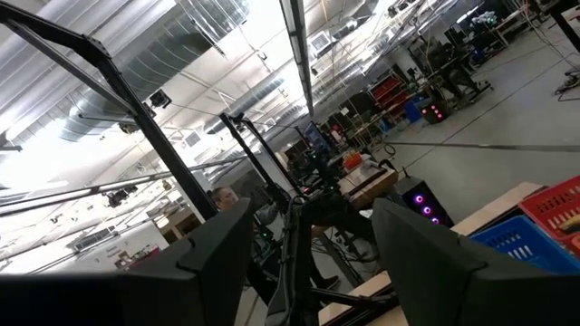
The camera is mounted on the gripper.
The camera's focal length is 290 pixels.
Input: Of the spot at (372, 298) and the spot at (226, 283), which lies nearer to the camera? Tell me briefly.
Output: The spot at (226, 283) is the nearer one.
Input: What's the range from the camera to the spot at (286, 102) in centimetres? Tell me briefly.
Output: 522.3 centimeters.
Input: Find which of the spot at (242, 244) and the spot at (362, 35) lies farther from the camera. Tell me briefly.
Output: That's the spot at (362, 35).
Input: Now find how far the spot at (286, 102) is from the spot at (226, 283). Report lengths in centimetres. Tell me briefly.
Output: About 525.5 centimeters.
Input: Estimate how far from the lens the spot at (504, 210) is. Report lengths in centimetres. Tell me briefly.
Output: 78.5 centimeters or so.
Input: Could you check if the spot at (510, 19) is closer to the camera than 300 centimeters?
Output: No
